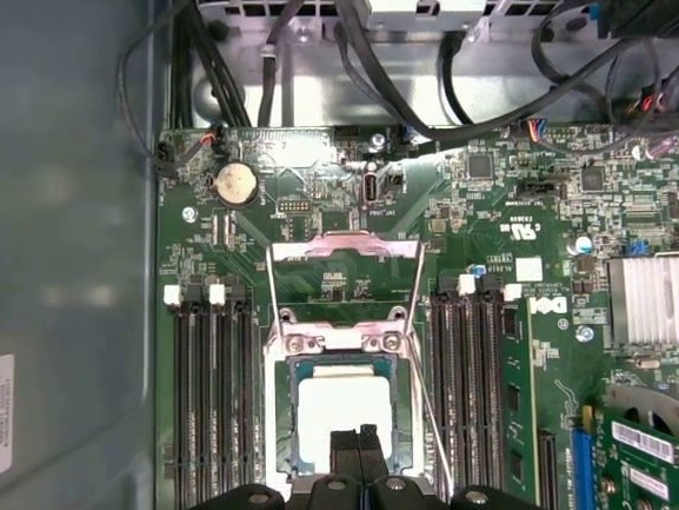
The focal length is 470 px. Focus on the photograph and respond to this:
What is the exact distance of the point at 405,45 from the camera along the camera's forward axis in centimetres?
25.8

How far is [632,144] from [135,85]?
0.815ft

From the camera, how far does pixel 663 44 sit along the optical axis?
247mm

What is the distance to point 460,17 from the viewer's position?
0.163m

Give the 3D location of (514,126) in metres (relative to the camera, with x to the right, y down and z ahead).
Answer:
(0.090, -0.066, 0.242)

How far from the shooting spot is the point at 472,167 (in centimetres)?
23.9

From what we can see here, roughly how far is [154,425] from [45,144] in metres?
0.142

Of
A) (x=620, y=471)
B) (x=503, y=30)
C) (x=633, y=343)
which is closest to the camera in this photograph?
(x=620, y=471)

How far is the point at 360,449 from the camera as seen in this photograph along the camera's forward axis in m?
0.141

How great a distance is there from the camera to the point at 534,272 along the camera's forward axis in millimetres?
235

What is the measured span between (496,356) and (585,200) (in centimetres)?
9.3

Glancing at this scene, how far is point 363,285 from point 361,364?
0.038 meters

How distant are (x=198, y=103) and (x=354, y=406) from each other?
7.04 inches

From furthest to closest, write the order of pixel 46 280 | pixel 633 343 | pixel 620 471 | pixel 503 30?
1. pixel 503 30
2. pixel 633 343
3. pixel 620 471
4. pixel 46 280

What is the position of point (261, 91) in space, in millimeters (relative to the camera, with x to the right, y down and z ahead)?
(-43, -89, 255)

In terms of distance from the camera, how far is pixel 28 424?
12.7 centimetres

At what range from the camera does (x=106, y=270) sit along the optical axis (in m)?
0.180

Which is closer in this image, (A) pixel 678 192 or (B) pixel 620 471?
(B) pixel 620 471

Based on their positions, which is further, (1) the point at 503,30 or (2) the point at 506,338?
(1) the point at 503,30

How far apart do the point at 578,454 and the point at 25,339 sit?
235 mm

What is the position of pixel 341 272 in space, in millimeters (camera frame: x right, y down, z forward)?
(1, 9, 231)

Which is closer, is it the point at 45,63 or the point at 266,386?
the point at 45,63

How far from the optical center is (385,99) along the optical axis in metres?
0.192
